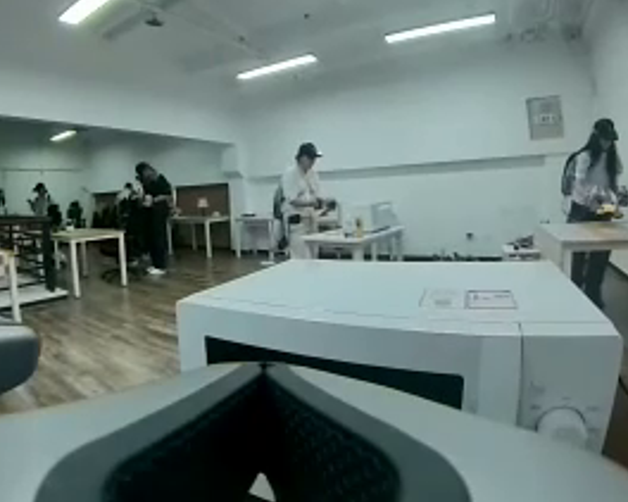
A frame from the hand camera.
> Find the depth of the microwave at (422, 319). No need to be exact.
about 0.32 meters
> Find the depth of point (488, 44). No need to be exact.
about 4.22 meters
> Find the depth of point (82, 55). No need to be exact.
about 3.42 meters
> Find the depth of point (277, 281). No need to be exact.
about 0.50 meters
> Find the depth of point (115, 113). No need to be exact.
about 3.99 meters
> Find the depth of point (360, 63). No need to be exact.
about 4.93 meters
